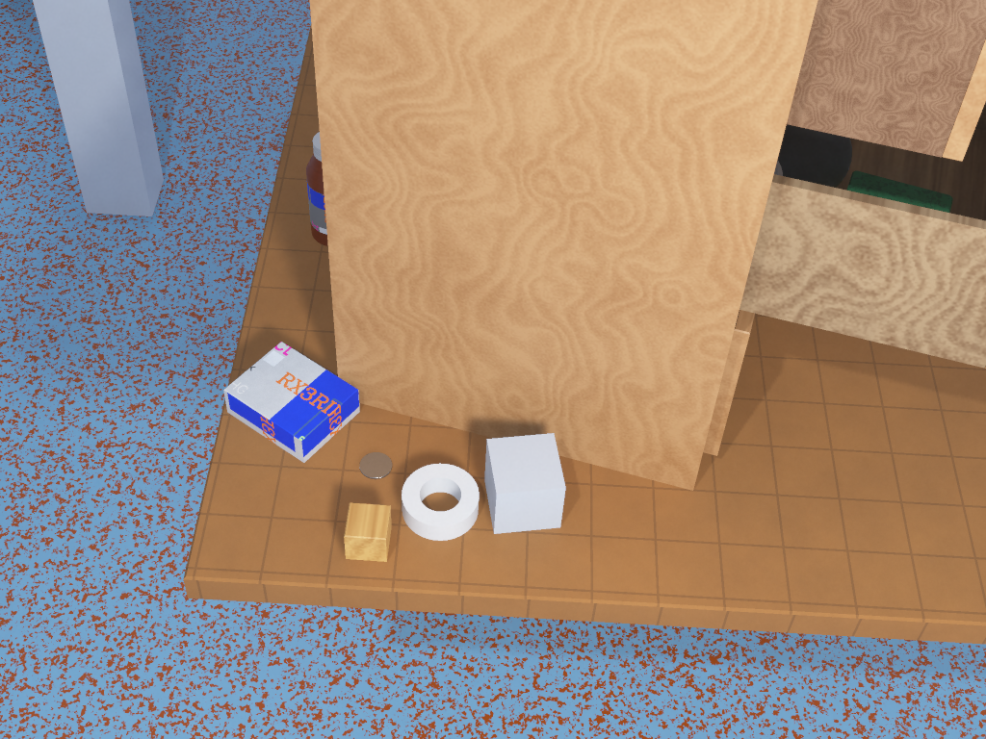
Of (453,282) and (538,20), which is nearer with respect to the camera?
(538,20)

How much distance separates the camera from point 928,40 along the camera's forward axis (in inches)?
29.50

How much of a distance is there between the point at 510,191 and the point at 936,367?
47.2cm

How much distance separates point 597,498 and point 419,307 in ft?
0.683

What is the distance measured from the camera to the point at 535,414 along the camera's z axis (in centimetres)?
104.7

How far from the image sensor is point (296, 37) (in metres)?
2.858

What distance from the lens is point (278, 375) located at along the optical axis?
3.548 feet

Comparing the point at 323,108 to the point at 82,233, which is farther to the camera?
the point at 82,233

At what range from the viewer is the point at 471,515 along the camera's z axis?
1013 millimetres

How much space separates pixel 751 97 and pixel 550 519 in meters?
0.379

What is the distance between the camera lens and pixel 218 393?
7.215 ft

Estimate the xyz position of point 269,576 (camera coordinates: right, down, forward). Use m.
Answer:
(-0.166, 0.154, 0.991)

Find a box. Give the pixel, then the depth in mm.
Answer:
[292,401], 1064 mm

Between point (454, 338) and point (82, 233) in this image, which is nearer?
point (454, 338)

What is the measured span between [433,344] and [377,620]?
3.252 feet

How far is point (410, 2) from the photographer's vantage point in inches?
31.53

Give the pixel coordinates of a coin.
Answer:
(376, 466)

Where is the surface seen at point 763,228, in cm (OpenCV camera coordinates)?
(17.8, -9.3, 88.1)

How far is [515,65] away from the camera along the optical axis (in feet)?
2.663
